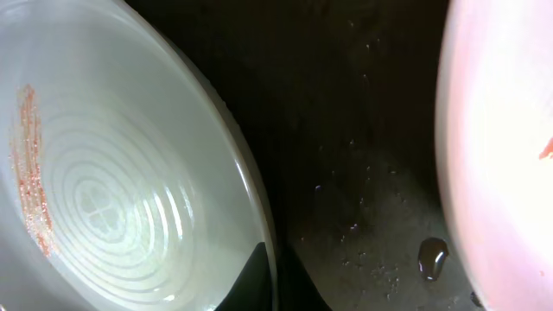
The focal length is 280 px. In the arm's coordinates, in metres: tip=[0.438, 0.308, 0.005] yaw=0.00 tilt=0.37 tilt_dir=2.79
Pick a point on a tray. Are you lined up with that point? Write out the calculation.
Tray: at (363, 155)
Spot straight below the gripper: (281, 244)
Gap right in the picture ≈ 0.025 m
Gap up in the picture ≈ 0.037 m
Picture right, in the arm's axes = (cos(yaw), sin(yaw)) = (cos(0.00), sin(0.00)) = (1.000, 0.000)
Picture up, in the arm's axes = (-sin(yaw), cos(yaw)) = (0.000, 1.000)
Move = gap right · picture right + gap up · picture up = 0.025 · (1.000, 0.000) + 0.037 · (0.000, 1.000) = (0.025, 0.037) m
New position = tip + move = (0.438, 0.308) + (0.025, 0.037) = (0.463, 0.345) m
Distance to move = √(0.025² + 0.037²) = 0.045 m
Lined up (within 0.02 m)? 0.045 ≥ 0.02, so no
